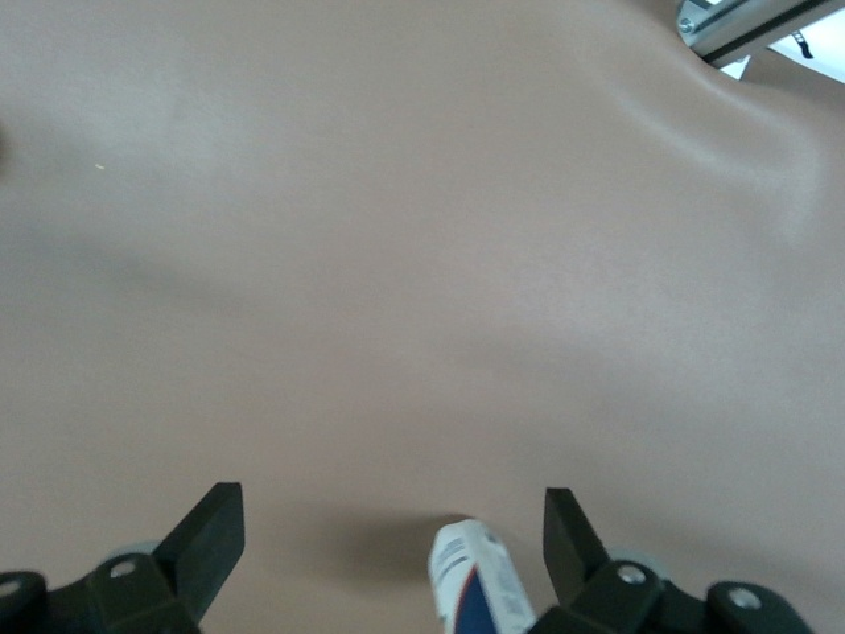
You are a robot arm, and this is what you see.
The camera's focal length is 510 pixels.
For the fingertips to be even with the can at (479, 593), the arm must advance nine inches.
To point right at the can at (479, 593), I need to shift two inches right and seven inches down.
